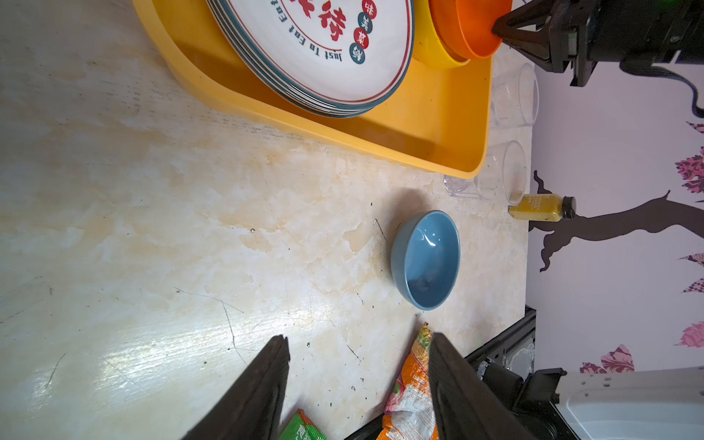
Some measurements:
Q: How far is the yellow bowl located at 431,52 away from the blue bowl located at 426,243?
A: The distance is about 224 mm.
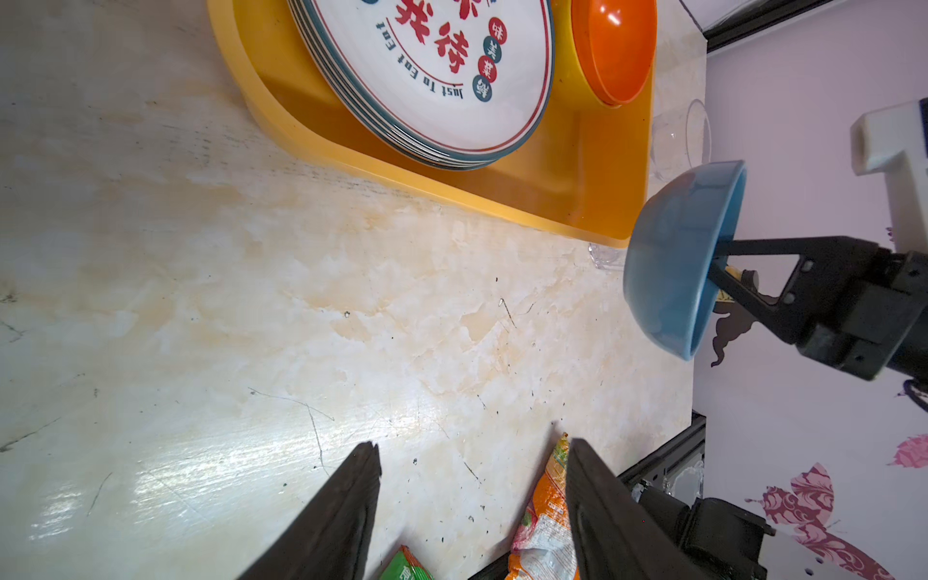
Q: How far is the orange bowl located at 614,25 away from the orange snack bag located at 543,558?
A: The distance is about 505 mm.
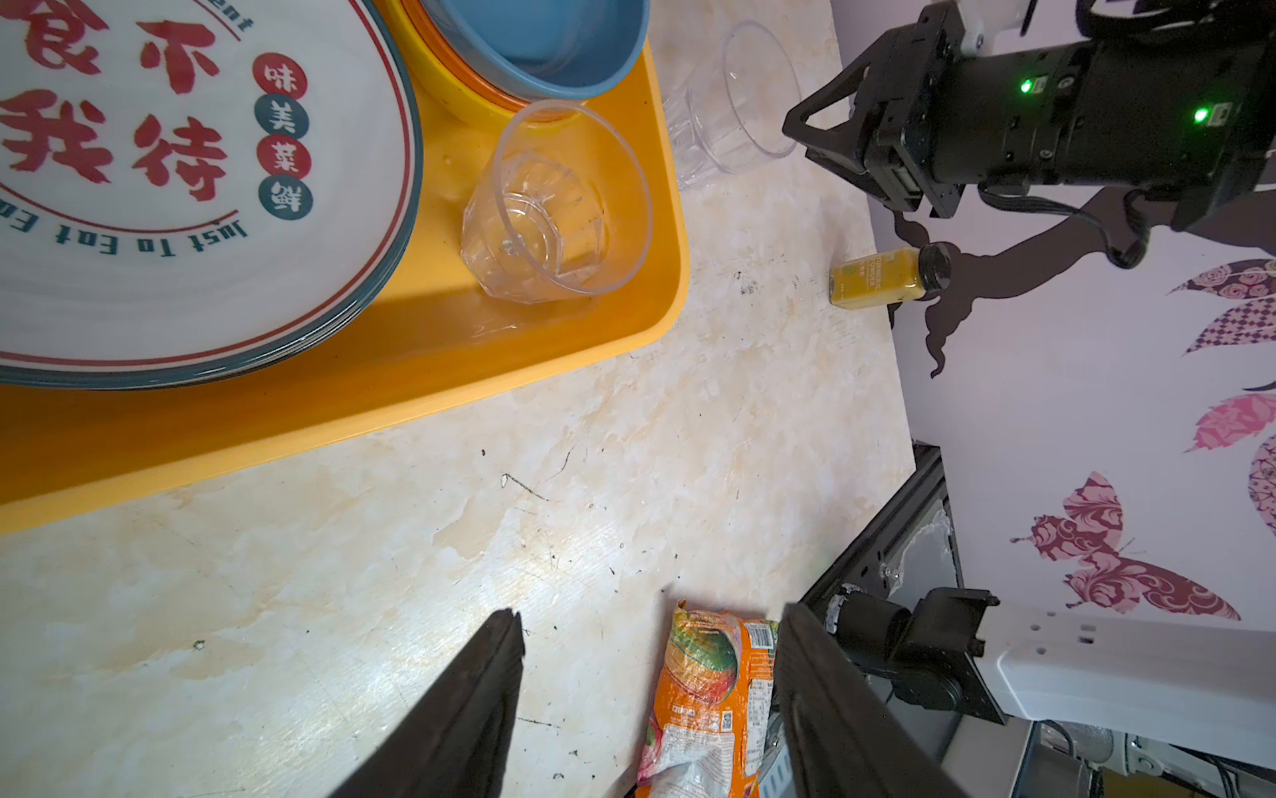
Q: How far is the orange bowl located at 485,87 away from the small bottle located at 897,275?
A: The distance is about 404 mm.
